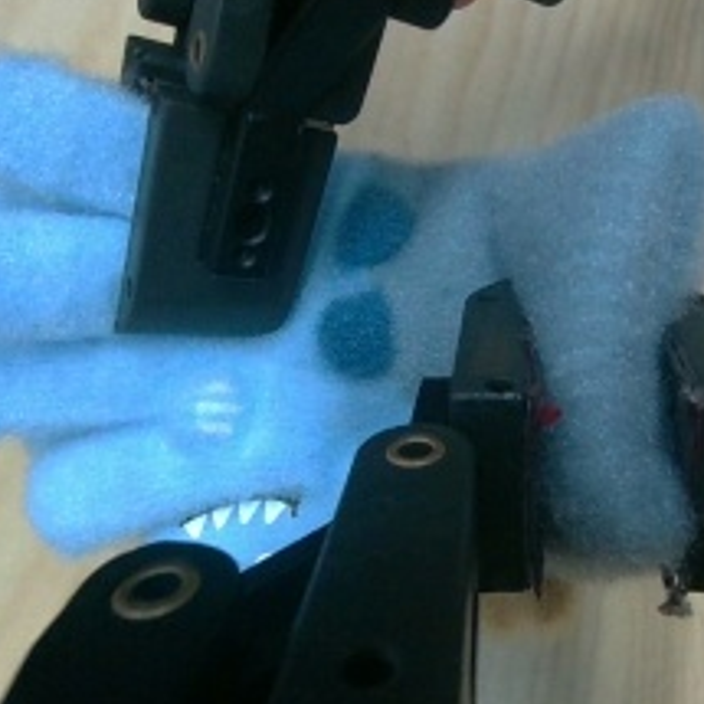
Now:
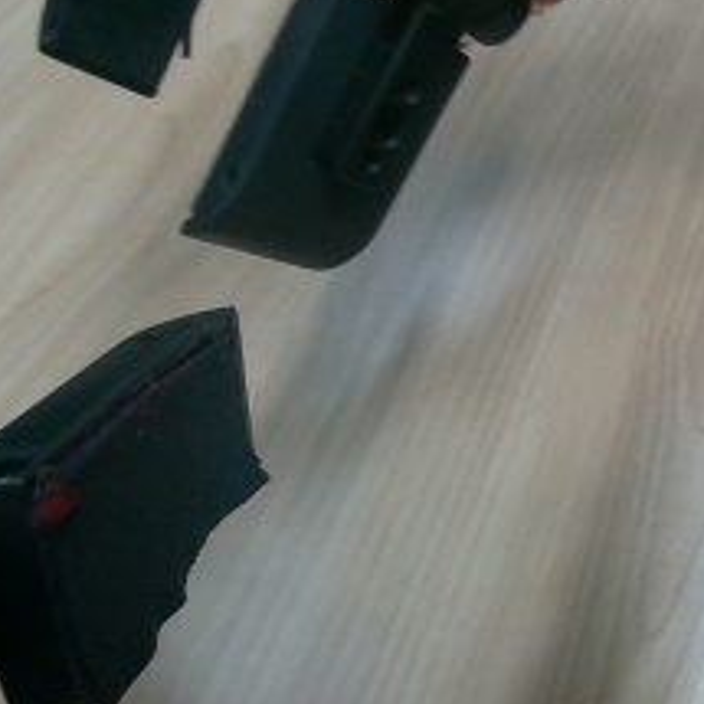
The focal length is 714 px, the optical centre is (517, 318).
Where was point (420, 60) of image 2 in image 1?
moved
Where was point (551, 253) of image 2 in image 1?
hidden
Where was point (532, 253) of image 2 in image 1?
hidden
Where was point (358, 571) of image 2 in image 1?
out of view
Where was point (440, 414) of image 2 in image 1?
out of view
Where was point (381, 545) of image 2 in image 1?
out of view
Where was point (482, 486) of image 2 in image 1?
out of view
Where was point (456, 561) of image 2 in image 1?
out of view
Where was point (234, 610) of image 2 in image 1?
out of view
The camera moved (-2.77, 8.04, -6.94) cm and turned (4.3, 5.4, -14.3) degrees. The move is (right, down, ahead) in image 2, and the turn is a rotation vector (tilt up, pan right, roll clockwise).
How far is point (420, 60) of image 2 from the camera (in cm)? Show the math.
In image 1: it moved, so can't triangulate
Estimated depth ≈ 9.7 cm
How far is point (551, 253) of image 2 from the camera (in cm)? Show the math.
In image 1: hidden, so can't triangulate
Estimated depth ≈ 23.5 cm
